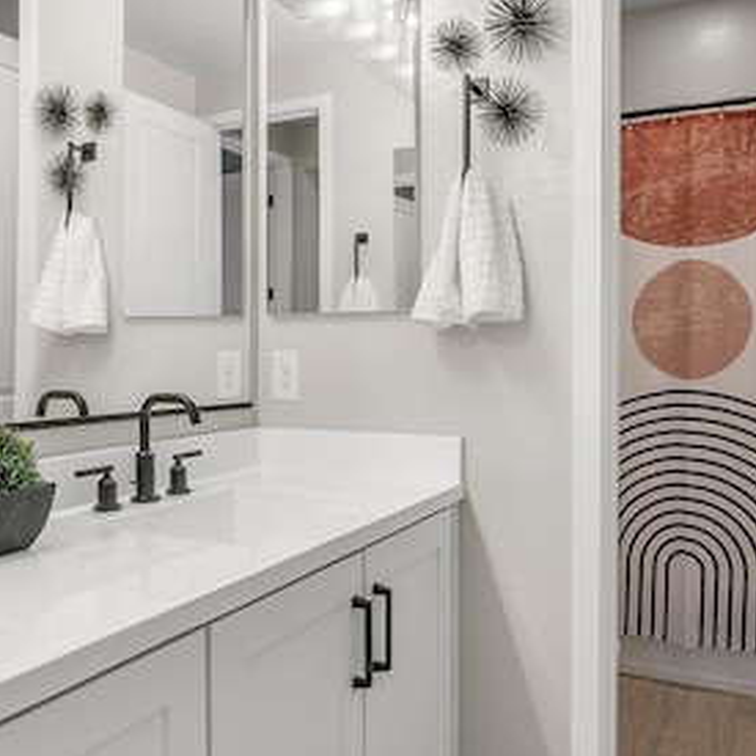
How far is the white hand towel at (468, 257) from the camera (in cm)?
176.3
